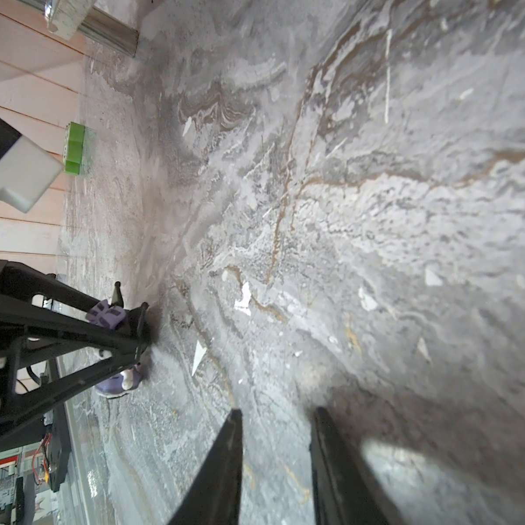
how far r the fingers from the figurine at (107, 314) 13.3 cm
